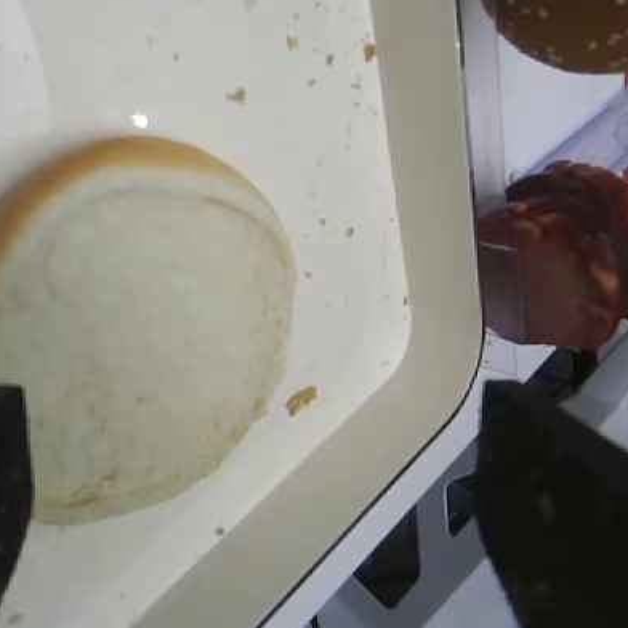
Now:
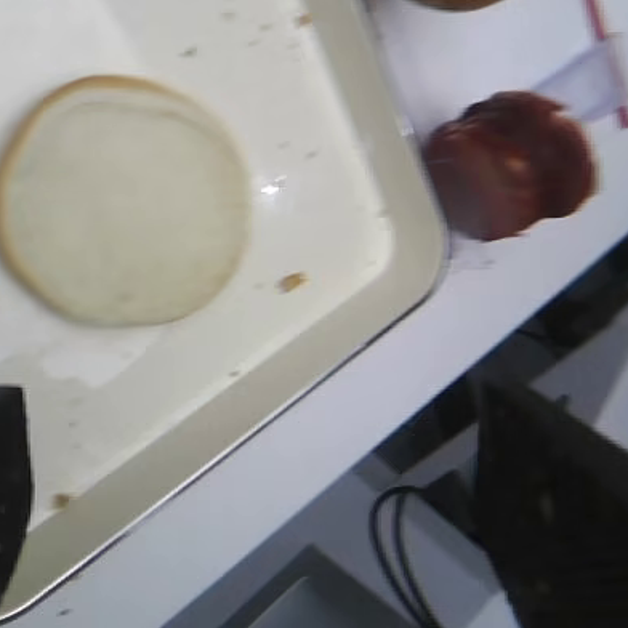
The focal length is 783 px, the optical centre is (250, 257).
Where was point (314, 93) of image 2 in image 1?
[366, 151]
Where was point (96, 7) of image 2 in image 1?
[119, 20]
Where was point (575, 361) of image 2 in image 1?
hidden
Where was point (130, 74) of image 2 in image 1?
[154, 128]
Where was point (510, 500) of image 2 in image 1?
on the gripper
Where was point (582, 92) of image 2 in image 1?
[603, 145]
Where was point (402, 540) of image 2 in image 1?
hidden
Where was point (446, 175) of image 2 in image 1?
[500, 266]
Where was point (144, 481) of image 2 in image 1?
out of view
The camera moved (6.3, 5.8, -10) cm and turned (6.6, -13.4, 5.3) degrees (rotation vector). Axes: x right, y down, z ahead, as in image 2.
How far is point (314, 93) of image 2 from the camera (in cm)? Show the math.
Same point in image 1: (366, 151)
Lens distortion: small
Corrected for the turn = (366, 151) rotated by (-6.6, 13.4, -5.3) degrees = (554, 219)
Disparity in x = 554 - 314 = 240 px
Pixels from centre = 554 - 250 = 304 px
Depth = (focal length * move right - pixels from centre * move ahead) / disparity = (783 * 6.3 - 304 * (-10)) / 240 = (4932.9 - (-3040)) / 240 = 7972.9 / 240 = 33.2 cm
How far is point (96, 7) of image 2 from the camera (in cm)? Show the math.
Same point in image 1: (119, 20)
Lens distortion: small
Corrected for the turn = (119, 20) rotated by (-6.6, 13.4, -5.3) degrees = (288, 123)
Disparity in x = 288 - 96 = 192 px
Pixels from centre = 288 - 250 = 38 px
Depth = (focal length * move right - pixels from centre * move ahead) / disparity = (783 * 6.3 - 38 * (-10)) / 192 = (4932.9 - (-380)) / 192 = 5312.9 / 192 = 27.7 cm
